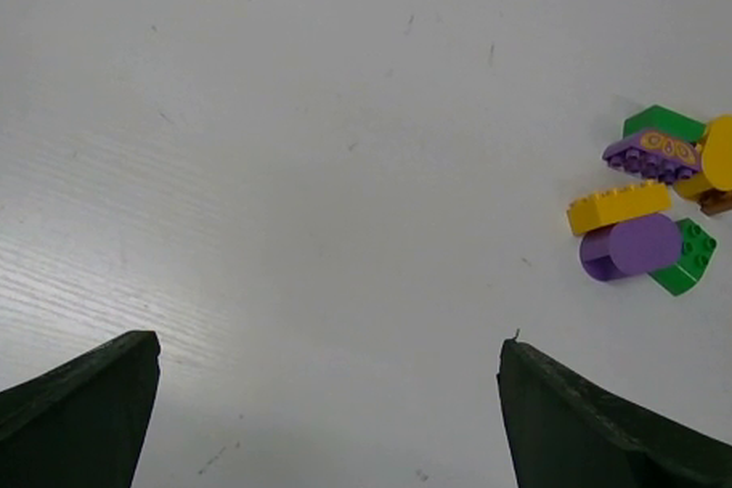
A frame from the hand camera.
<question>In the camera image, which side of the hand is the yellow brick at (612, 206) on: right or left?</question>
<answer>right</answer>
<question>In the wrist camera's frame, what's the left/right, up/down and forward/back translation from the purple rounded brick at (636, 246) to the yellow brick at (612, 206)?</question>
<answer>left by 1.7 centimeters, then up by 2.7 centimeters, then back by 0.1 centimeters</answer>
